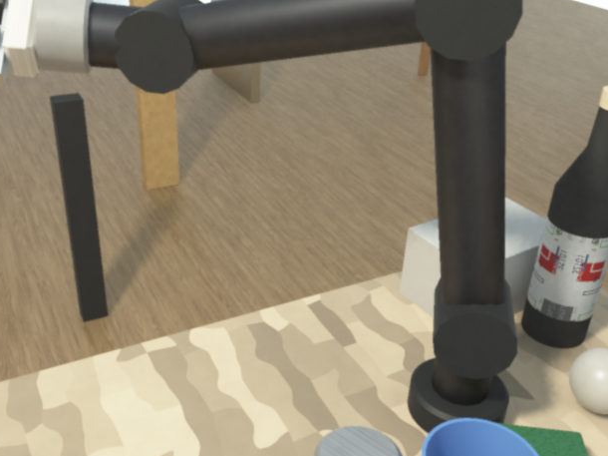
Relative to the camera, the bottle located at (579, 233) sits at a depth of 29 inches.
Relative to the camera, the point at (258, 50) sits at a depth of 23 inches.
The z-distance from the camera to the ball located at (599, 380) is 27 inches.
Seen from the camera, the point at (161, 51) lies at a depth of 24 inches.
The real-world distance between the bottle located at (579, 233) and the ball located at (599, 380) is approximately 6 inches.
